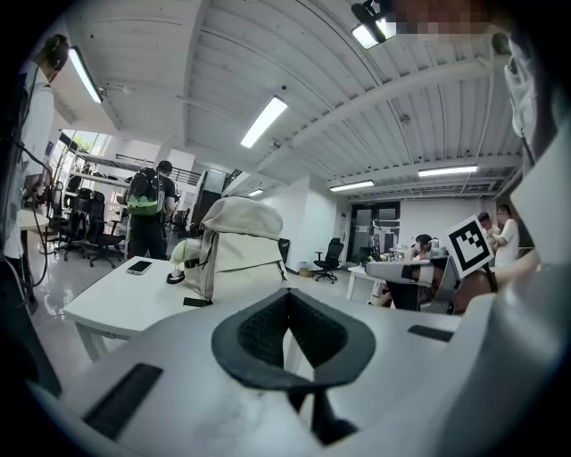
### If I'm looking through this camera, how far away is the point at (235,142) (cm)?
Around 266.5 cm

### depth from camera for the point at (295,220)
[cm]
Around 377.3 cm

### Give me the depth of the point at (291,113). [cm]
Around 175.8 cm

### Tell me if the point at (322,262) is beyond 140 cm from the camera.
Yes

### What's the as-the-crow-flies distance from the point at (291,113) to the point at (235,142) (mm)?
Around 1540 mm

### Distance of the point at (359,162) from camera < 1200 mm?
No

